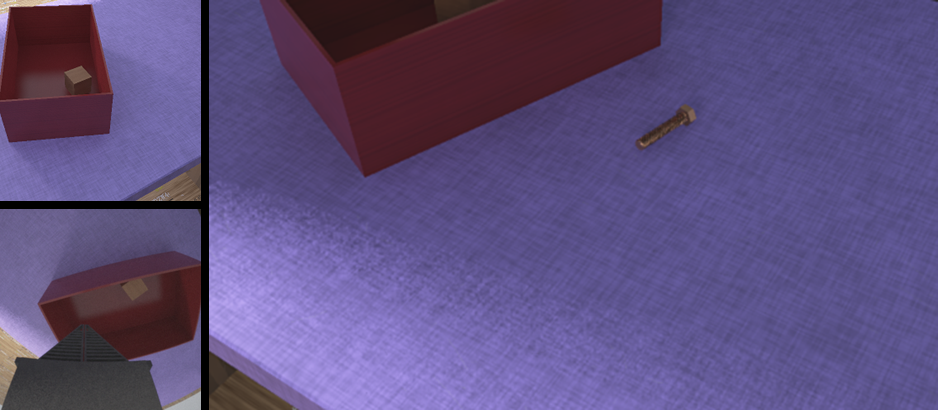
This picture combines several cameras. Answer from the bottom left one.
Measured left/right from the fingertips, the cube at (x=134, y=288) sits 3.2 inches to the right.
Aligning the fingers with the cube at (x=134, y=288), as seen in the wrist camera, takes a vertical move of 0.2 inches up.
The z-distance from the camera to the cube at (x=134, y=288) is 8.9 inches.
